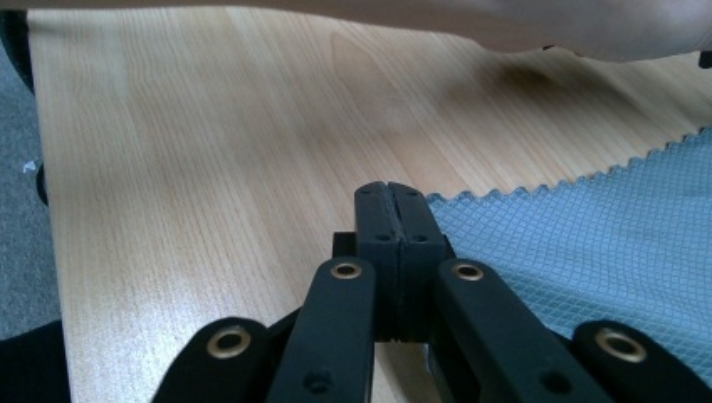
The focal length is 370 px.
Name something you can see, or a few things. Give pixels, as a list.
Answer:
- forearm [546, 26]
- cloth [586, 227]

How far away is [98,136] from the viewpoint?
0.486 ft

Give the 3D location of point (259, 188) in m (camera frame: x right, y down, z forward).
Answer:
(-0.038, -0.005, 0.143)

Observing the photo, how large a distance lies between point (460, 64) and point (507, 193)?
0.08 metres

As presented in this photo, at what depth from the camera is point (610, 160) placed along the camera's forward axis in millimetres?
171

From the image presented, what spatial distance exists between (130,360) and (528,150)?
0.574 ft

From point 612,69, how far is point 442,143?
4.91 inches

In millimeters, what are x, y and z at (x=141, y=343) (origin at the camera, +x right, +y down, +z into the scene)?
(-66, 44, 112)

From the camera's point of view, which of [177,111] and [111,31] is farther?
[111,31]

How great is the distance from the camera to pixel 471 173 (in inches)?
6.22

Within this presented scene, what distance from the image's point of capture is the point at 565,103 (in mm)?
188

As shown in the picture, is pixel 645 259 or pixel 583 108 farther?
pixel 583 108

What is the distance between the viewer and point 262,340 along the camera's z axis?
0.06 metres

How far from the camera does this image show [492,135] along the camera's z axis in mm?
171

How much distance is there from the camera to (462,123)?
0.567ft

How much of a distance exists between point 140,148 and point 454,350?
0.464 ft

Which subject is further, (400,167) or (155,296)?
(400,167)

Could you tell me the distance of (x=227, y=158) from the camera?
14.9 centimetres
